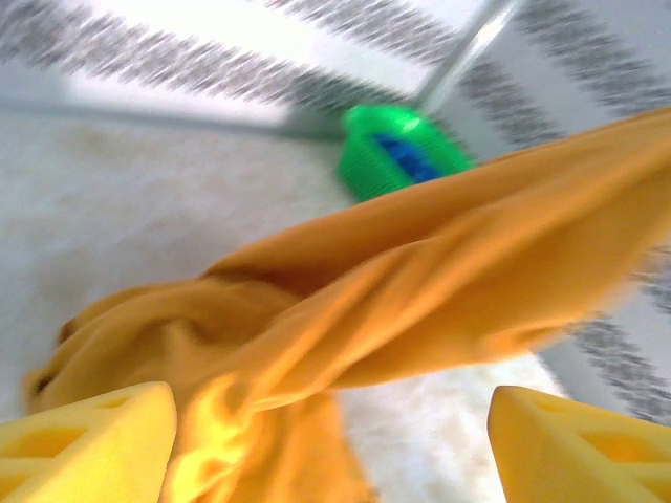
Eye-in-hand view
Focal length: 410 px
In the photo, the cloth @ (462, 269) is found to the right of the gripper.
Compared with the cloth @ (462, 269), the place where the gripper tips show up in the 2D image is lower.
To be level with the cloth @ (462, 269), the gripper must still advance 8.7 cm.
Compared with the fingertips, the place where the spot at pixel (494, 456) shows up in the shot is lower.
